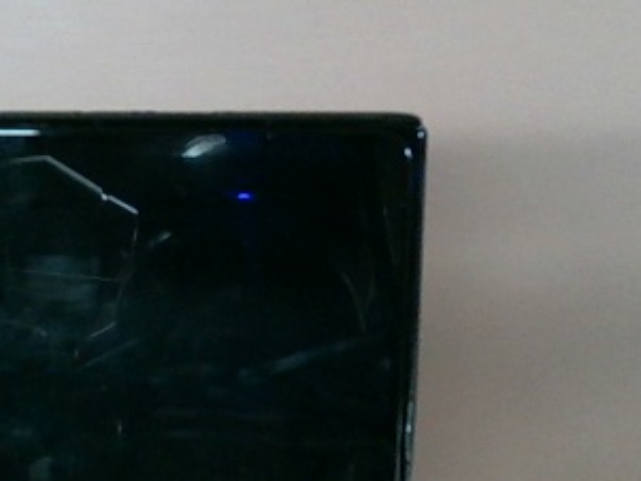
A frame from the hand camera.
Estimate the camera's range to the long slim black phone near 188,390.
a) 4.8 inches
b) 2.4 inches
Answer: a
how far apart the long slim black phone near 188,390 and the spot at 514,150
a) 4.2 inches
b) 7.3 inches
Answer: b
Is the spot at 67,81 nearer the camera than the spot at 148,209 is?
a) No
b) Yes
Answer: a
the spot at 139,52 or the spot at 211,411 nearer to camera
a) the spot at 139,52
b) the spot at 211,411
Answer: b
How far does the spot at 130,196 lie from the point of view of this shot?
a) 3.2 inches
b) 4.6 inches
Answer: b
